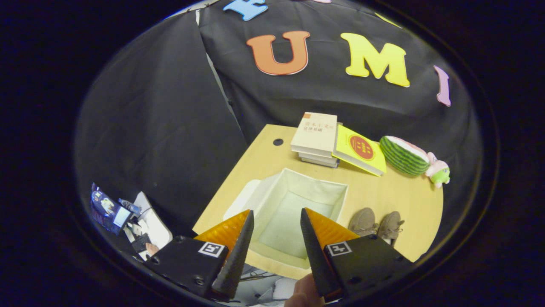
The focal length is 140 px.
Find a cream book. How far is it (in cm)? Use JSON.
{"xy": [313, 141], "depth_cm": 53.8}
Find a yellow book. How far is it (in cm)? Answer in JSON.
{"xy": [356, 149], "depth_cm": 50.2}
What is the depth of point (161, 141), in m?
0.62
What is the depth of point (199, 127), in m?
0.79
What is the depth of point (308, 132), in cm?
58.3
